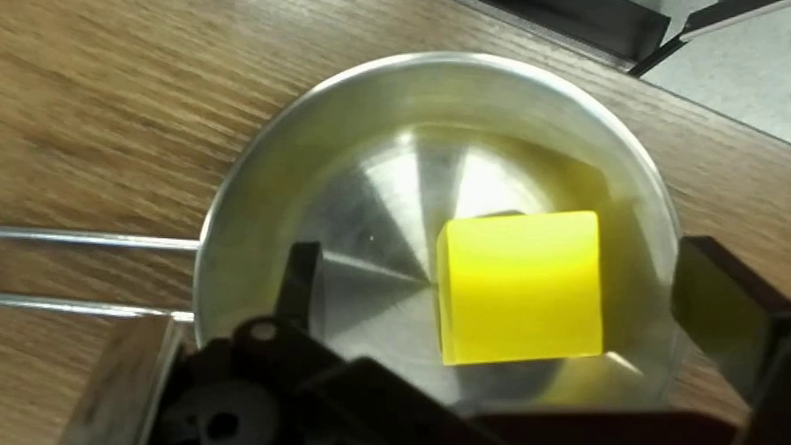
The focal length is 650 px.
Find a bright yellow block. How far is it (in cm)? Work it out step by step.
Location: (517, 261)
Endpoints: (514, 215), (522, 360)
Span in pixels = sqrt((522 - 514)^2 + (360 - 215)^2) = 145 px
True span: about 3.9 cm
Distance from the camera = focal length * true span / span in pixels = 650 * 3.9 / 145 = 17.5 cm
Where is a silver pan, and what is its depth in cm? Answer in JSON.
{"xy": [435, 137], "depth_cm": 18.8}
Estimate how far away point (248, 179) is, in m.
0.18
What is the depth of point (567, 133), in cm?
18.6
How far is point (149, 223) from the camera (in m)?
0.20
